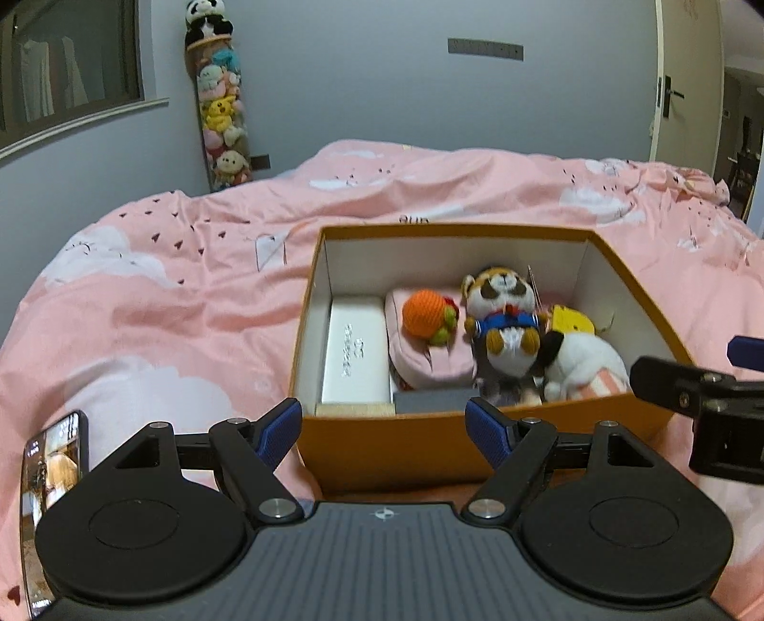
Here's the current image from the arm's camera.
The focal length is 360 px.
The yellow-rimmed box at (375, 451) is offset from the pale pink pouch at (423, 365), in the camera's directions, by 0.038 meters to the left, 0.037 meters down and 0.105 meters back.
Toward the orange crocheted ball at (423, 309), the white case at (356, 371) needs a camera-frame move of 0.056 meters to the right, 0.053 meters up and 0.003 meters back.
